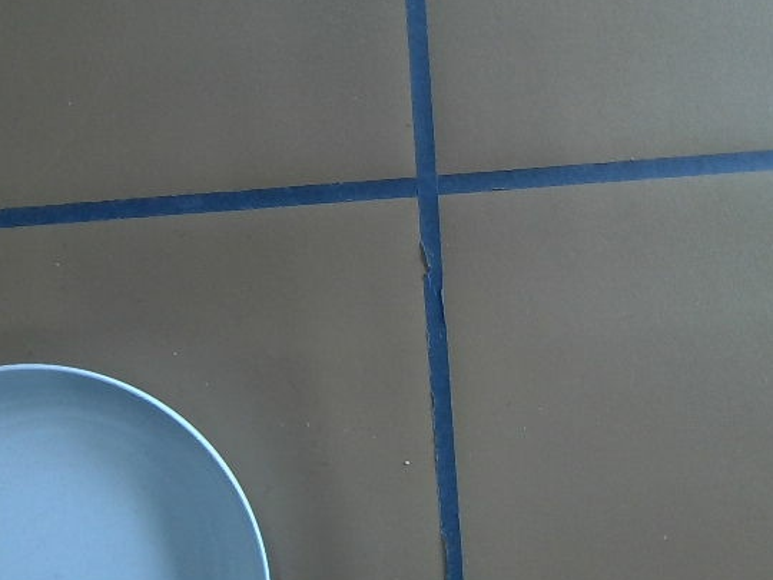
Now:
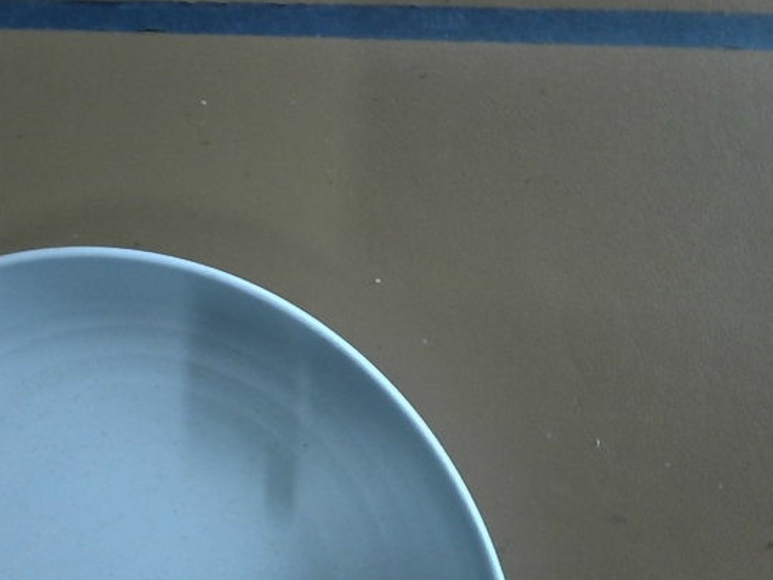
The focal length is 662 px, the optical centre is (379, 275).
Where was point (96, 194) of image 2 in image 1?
[1, 326]
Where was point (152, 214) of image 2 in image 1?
[37, 334]
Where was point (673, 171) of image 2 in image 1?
[325, 272]
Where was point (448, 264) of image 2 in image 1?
[213, 339]
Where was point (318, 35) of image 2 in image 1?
[119, 219]
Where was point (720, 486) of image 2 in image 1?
[374, 437]
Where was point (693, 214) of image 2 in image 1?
[339, 294]
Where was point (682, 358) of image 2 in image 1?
[344, 372]
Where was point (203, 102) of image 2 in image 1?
[58, 265]
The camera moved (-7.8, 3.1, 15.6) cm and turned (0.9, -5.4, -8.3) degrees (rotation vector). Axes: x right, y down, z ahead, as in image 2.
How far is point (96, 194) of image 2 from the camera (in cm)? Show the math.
Same point in image 1: (1, 326)
Lens distortion: small
Without the rotation = (1, 326) rotated by (-0.9, 5.4, 8.3) degrees = (75, 286)
Shift in y = 286 - 194 = 92 px
Pixels from centre = 286 - 275 = 11 px
Depth = (focal length * move down - pixels from centre * move ahead) / shift = (662 * 3.1 - 11 * 15.6) / 92 = (2052.2 - 171.6) / 92 = 1880.6 / 92 = 20.4 cm
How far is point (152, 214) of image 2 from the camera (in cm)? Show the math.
Same point in image 1: (37, 334)
Lens distortion: small
Without the rotation = (37, 334) rotated by (-0.9, 5.4, 8.3) degrees = (107, 298)
Shift in y = 298 - 214 = 84 px
Pixels from centre = 298 - 275 = 23 px
Depth = (focal length * move down - pixels from centre * move ahead) / shift = (662 * 3.1 - 23 * 15.6) / 84 = (2052.2 - 358.8) / 84 = 1693.4 / 84 = 20.2 cm
